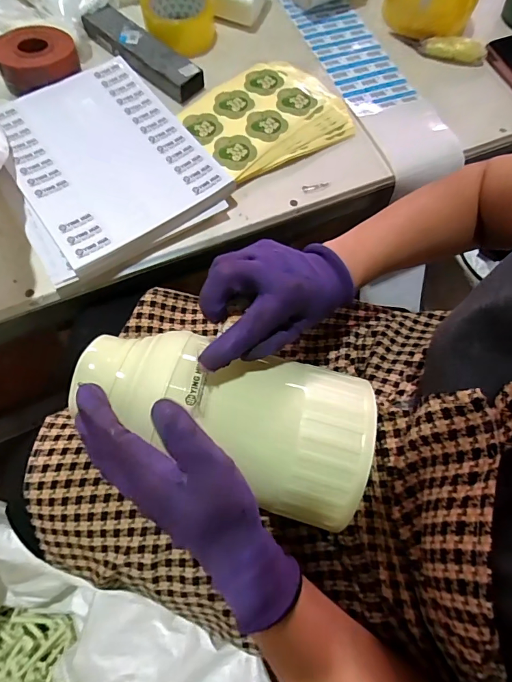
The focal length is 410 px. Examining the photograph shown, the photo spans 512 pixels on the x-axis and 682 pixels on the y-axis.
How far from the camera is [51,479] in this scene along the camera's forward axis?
37.6cm

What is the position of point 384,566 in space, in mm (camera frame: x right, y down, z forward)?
(103, 178, 345)

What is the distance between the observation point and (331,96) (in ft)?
1.78

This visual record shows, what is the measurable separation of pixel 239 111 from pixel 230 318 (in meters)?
0.33

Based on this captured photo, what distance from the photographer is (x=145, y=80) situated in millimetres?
531

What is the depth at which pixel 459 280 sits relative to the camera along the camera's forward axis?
0.76 meters

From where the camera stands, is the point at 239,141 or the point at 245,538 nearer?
the point at 245,538

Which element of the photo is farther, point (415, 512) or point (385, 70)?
point (385, 70)

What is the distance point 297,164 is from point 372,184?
0.327ft

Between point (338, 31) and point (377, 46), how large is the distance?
67mm

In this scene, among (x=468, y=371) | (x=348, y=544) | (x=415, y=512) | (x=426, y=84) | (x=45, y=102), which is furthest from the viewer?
(x=426, y=84)

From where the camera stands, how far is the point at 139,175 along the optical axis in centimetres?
46.0

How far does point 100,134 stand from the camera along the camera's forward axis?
1.554 feet

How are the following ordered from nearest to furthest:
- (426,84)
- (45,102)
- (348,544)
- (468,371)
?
(468,371)
(348,544)
(45,102)
(426,84)

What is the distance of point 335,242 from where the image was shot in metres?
0.39

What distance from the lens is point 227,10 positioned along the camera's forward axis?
1.871ft

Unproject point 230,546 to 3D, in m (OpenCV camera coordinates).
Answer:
(-0.017, 0.133, 0.280)

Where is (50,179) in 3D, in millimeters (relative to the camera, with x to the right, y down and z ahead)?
(-233, -184, 446)

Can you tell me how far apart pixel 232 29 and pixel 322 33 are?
0.464 ft

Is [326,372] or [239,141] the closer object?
[326,372]

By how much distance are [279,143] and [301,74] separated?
0.14 m

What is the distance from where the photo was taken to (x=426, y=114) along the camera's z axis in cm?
54.5

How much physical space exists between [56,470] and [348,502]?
10.08 inches
